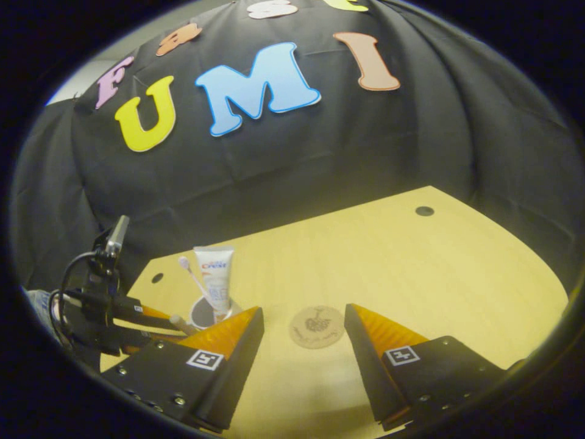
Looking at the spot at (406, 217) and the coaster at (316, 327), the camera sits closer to the coaster at (316, 327).
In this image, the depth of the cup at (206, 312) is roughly 10 inches.
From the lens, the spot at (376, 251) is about 15 inches away.
